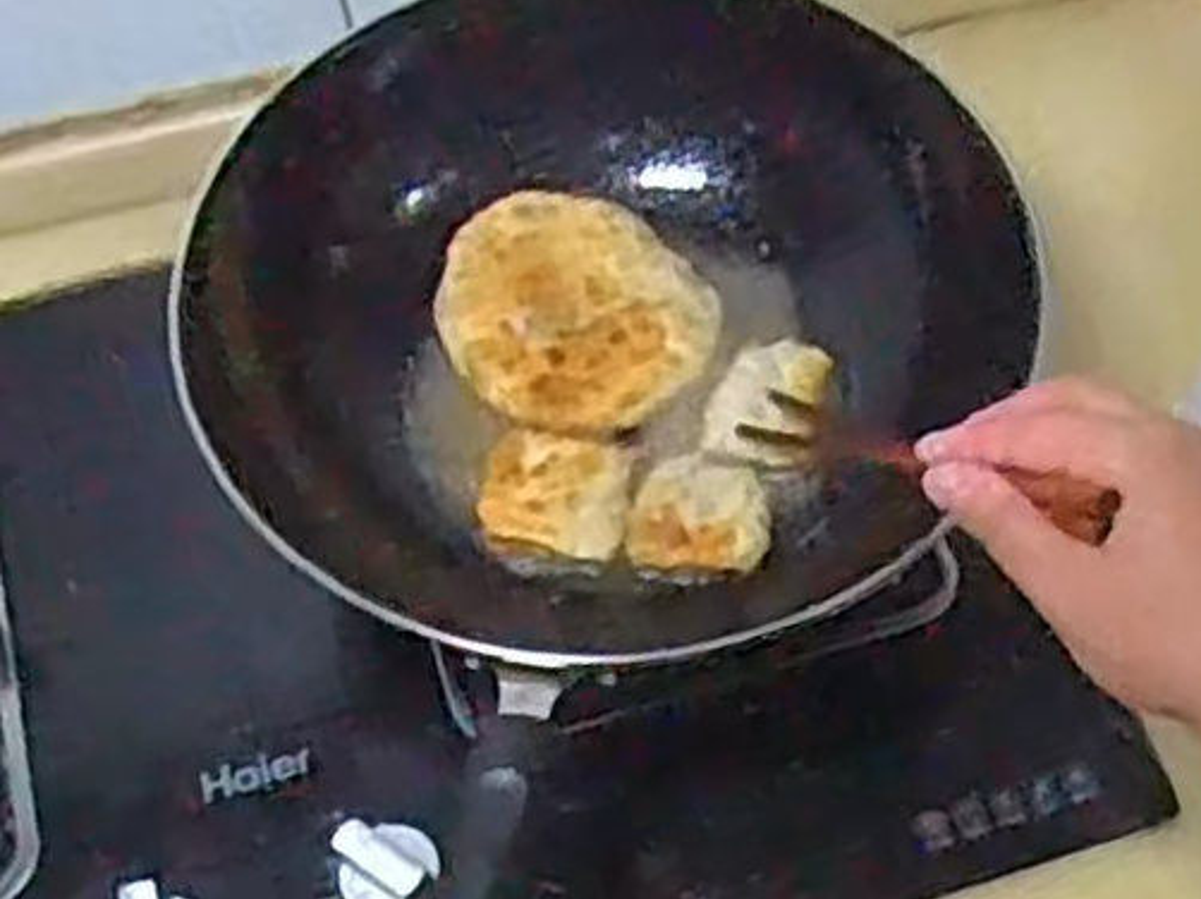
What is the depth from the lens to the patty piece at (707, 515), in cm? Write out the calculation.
Edges: (626, 518), (772, 518)
True span across the line of sight ~ 5.9 cm
Apparent span = 772 - 626 = 146 px
Focal length ~ 1540 px
Depth = focal length * true span / apparent span = 1540 * 5.9 / 146 = 62.2 cm
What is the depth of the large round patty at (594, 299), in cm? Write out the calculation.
Edges: (432, 313), (721, 313)
True span across the line of sight ~ 12.4 cm
Apparent span = 721 - 432 = 289 px
Depth = focal length * true span / apparent span = 1540 * 12.4 / 289 = 66.1 cm
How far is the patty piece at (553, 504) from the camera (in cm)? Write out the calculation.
Edges: (478, 487), (627, 510)
True span across the line of sight ~ 6.1 cm
Apparent span = sqrt((627 - 478)**2 + (510 - 487)**2) = 151 px
Depth = focal length * true span / apparent span = 1540 * 6.1 / 151 = 62.2 cm
